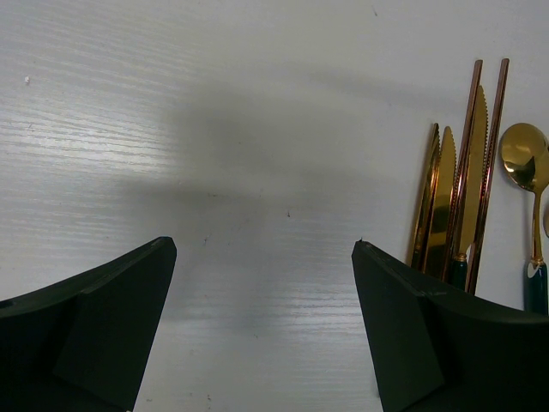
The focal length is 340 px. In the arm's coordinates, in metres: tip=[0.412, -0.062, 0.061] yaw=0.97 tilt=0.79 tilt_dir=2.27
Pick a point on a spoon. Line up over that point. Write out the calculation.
Spoon: at (525, 154)
Spot straight below the gripper: (243, 227)
Error right in the picture ≈ 0.196 m
Error up in the picture ≈ 0.045 m
Picture right, in the arm's axes = (cos(yaw), sin(yaw)) = (cos(0.97), sin(0.97)) = (0.565, 0.825)
Picture up, in the arm's axes = (-sin(yaw), cos(yaw)) = (-0.825, 0.565)
Move = error right · picture right + error up · picture up = 0.196 · (0.565, 0.825) + 0.045 · (-0.825, 0.565) = (0.074, 0.187) m
New position = tip + move = (0.412, -0.062) + (0.074, 0.187) = (0.486, 0.125) m
Length of the move = √(0.074² + 0.187²) = 0.201 m
Lined up to begin with (within 0.02 m)? 0.201 ≥ 0.02, so no
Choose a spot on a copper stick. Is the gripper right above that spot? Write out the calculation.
Copper stick: at (500, 94)
Spot straight below the gripper: (243, 227)
Error right in the picture ≈ 0.170 m
Error up in the picture ≈ 0.084 m
Picture right, in the arm's axes = (cos(yaw), sin(yaw)) = (cos(0.97), sin(0.97)) = (0.565, 0.825)
Picture up, in the arm's axes = (-sin(yaw), cos(yaw)) = (-0.825, 0.565)
Move = error right · picture right + error up · picture up = 0.170 · (0.565, 0.825) + 0.084 · (-0.825, 0.565) = (0.027, 0.188) m
New position = tip + move = (0.412, -0.062) + (0.027, 0.188) = (0.439, 0.126) m
Length of the move = √(0.027² + 0.188²) = 0.190 m
Lined up (within 0.02 m)? 0.190 ≥ 0.02, so no
